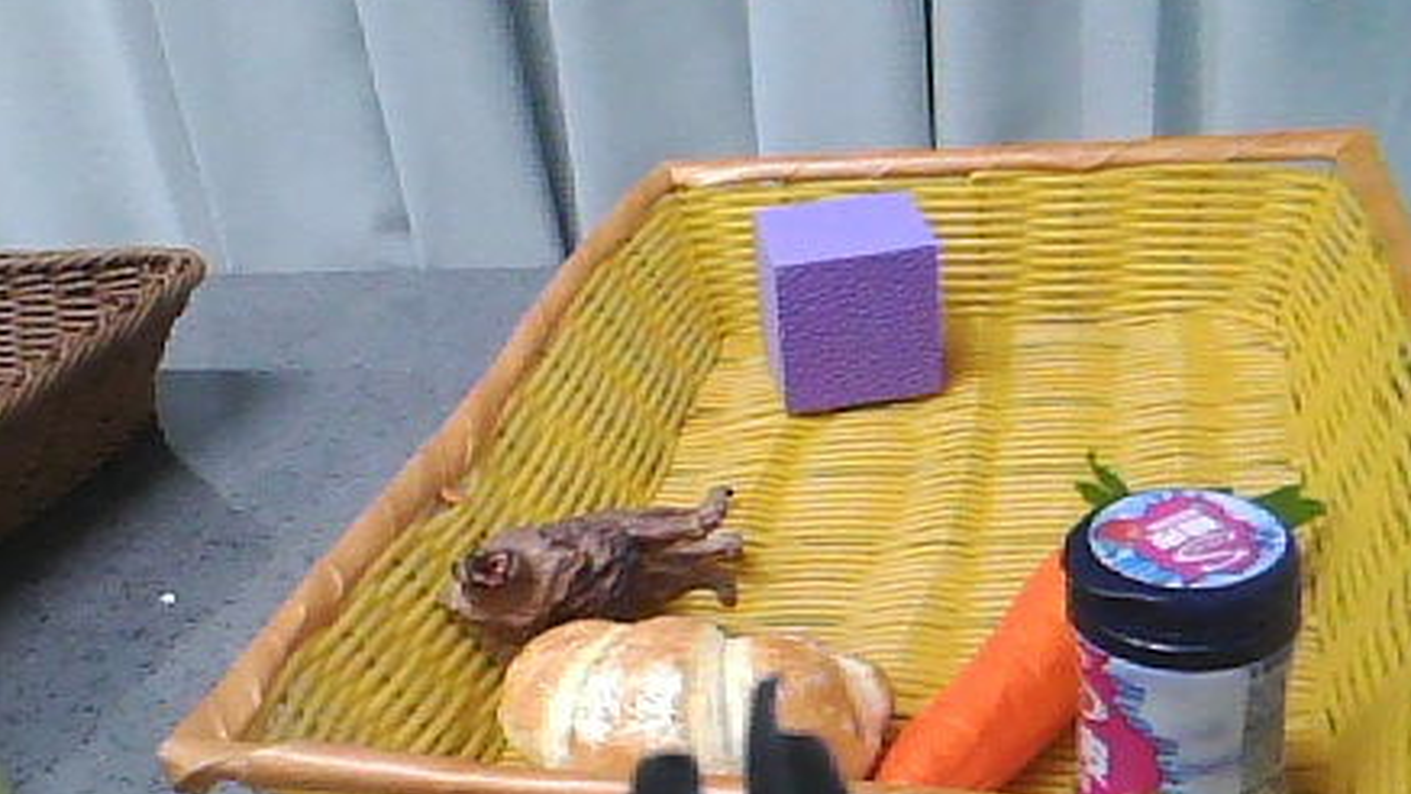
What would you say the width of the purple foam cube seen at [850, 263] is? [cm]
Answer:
About 6.3 centimetres.
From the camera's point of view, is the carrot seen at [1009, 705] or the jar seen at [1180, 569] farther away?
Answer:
The carrot.
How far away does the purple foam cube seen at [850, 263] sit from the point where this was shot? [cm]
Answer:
About 56.1 centimetres.
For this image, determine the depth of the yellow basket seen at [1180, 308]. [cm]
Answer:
About 62.7 centimetres.
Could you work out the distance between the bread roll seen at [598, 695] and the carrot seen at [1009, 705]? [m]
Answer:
About 0.099 metres.
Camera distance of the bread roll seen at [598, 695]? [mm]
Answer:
About 366 millimetres.
